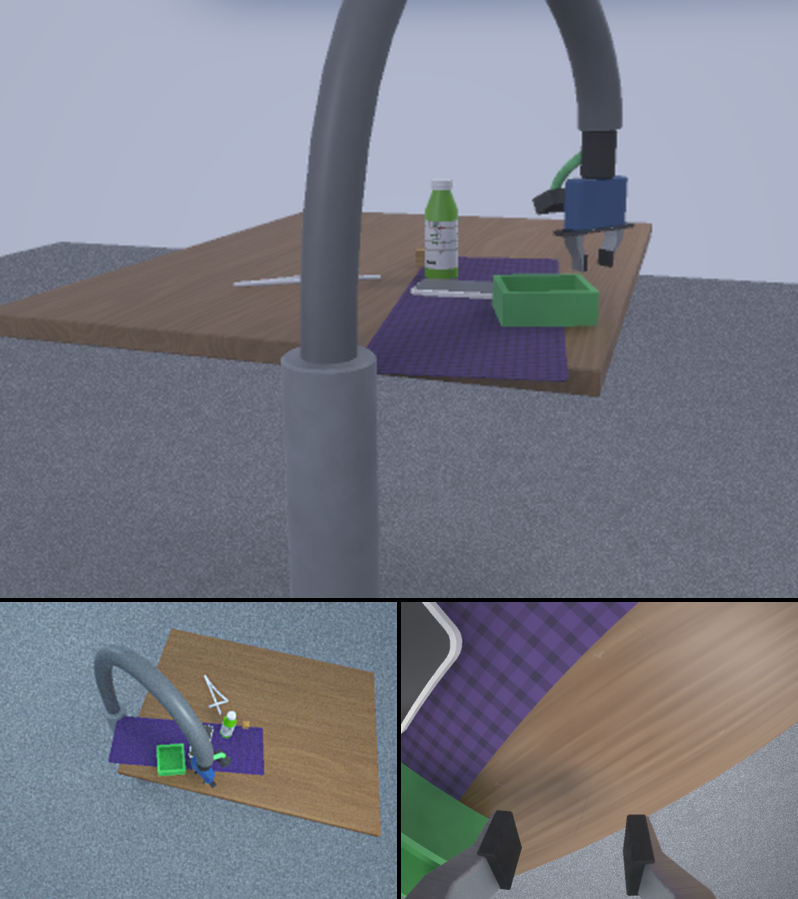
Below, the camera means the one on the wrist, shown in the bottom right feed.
**Question:** I'd like the distance from the camera to the point at x=587, y=851. (Unit: cm) Number only.
**Answer:** 144.0

**Question:** Please report the distance between the lens and the point at x=634, y=761. (Unit: cm) Number only.
**Answer:** 12.0

**Question:** I'm wondering how far the point at x=531, y=807 is from the point at x=634, y=761. (Unit: cm) Number only.
**Answer:** 6.2

**Question:** Which is at a greater distance from the camera, the point at x=469, y=701 or the point at x=602, y=783?
**Answer:** point at x=602, y=783

